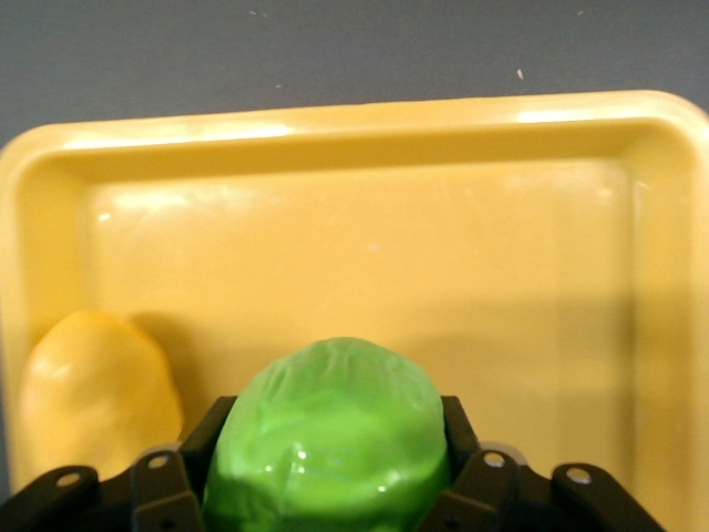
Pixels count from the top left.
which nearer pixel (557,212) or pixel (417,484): Pixel (417,484).
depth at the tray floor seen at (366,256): 0.22 meters.
